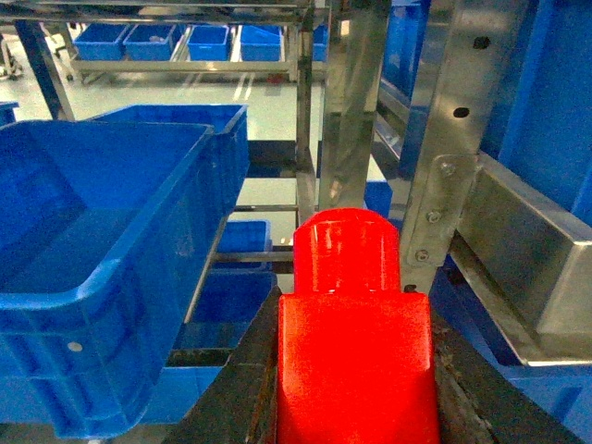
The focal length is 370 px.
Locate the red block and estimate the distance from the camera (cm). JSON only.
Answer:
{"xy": [356, 371], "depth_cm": 7.4}

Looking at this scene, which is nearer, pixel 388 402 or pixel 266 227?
pixel 388 402

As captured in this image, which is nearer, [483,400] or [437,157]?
[483,400]

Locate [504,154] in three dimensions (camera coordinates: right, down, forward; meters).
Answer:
(0.173, -0.066, 0.312)

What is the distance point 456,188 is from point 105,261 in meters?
0.300

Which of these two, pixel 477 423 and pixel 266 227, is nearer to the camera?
pixel 477 423

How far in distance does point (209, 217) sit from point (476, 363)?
0.561 m

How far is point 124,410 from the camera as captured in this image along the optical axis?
0.319m

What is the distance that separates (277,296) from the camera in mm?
91

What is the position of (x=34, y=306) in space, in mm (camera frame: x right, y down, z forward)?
(-174, 49, 241)

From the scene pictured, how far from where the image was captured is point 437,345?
8.2 centimetres

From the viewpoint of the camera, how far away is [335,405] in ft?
0.240

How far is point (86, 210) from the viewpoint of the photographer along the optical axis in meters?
0.687

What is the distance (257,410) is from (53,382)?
0.963 ft

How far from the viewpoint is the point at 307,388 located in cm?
7.4

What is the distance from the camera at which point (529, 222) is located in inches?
10.10

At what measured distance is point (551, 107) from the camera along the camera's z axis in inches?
10.34

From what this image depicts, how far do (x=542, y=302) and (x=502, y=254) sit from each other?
0.161 feet
